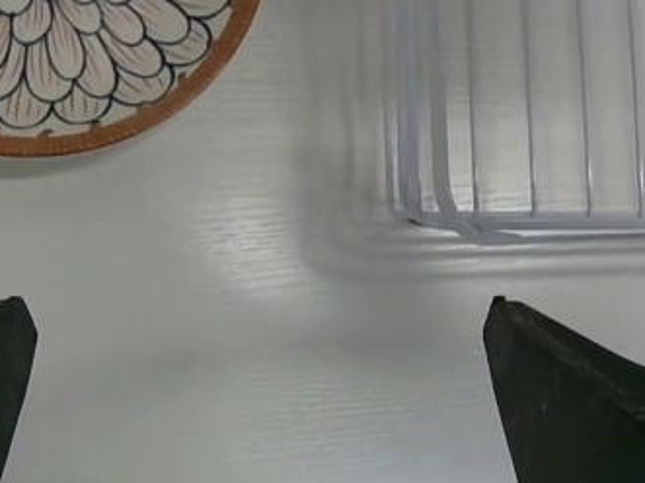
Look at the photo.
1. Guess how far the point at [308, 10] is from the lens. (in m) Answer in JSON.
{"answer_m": 0.370}
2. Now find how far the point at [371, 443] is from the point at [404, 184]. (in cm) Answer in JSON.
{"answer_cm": 12.4}
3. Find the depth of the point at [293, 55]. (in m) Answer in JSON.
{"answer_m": 0.366}
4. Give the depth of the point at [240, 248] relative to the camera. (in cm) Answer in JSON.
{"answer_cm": 35.2}
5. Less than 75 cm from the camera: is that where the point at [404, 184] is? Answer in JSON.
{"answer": true}
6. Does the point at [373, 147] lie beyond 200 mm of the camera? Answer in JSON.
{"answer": true}
